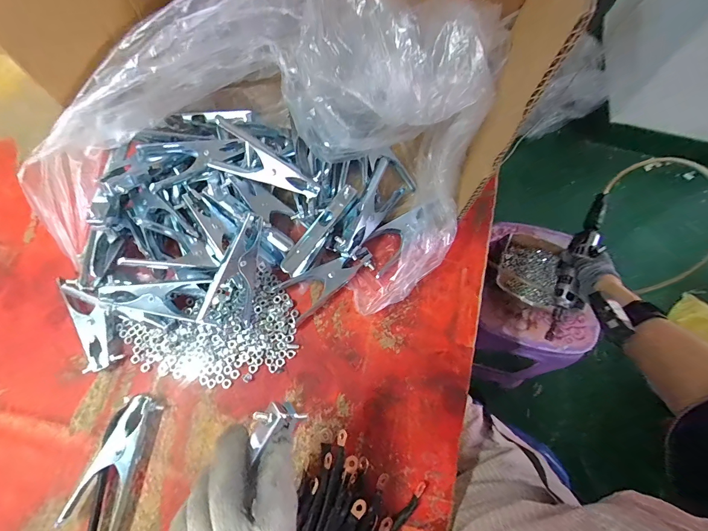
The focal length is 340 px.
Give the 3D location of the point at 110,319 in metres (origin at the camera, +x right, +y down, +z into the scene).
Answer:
(-0.309, 0.068, 0.430)

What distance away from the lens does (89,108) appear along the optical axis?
37.9 centimetres

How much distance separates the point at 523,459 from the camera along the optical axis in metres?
0.456

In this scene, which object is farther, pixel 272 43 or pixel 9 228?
pixel 9 228

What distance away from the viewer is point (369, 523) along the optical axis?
0.351 m

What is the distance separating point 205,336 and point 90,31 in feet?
1.261

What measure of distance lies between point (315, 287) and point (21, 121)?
0.549m

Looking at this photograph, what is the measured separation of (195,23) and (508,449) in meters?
0.667

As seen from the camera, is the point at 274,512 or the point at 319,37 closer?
the point at 274,512

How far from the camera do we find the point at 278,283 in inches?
17.56

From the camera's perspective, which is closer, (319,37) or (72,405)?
(319,37)

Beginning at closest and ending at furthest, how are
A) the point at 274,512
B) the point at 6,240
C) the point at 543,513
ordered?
the point at 274,512, the point at 543,513, the point at 6,240

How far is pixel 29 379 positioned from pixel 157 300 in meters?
0.192

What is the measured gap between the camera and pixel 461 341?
433mm

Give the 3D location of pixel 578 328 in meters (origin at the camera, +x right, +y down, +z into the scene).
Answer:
(0.517, 0.146, 0.782)

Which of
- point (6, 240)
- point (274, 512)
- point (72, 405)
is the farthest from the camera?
point (6, 240)

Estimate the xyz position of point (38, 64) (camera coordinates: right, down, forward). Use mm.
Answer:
(-338, -215, 363)

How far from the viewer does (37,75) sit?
0.364 m

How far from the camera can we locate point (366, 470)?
366mm

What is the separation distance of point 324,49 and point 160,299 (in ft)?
1.109

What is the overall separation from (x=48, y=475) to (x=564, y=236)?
1038 millimetres

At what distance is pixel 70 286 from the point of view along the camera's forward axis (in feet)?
1.332

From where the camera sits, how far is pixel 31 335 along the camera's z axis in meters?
0.431
